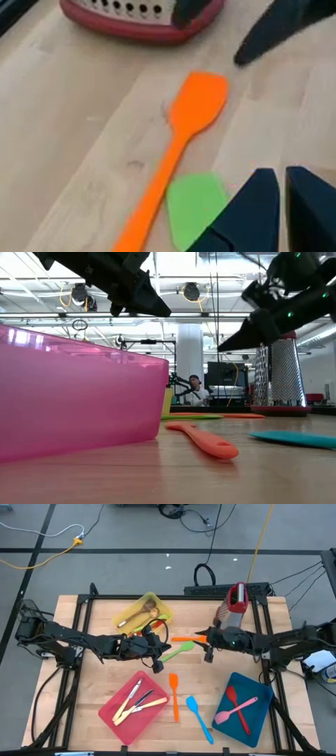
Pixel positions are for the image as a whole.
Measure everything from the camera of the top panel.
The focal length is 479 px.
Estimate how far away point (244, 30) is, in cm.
44.7
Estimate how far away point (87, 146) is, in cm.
36.4
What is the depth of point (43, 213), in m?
0.326
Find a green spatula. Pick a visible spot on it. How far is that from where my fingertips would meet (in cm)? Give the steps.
Where the fingertips would meet: pixel (275, 184), depth ≈ 11.0 cm
Green spatula: pixel (195, 205), depth ≈ 32.1 cm
Forward = object depth - fingertip depth = 32.1 - 11.0 = 21.1 cm
Right of the fingertips ≈ -3.4 cm
Down from the fingertips ≈ 5.1 cm
Total distance = √(forward² + right² + down²) = √(21.1² + (-3.4)² + 5.1²) = 22.0 cm
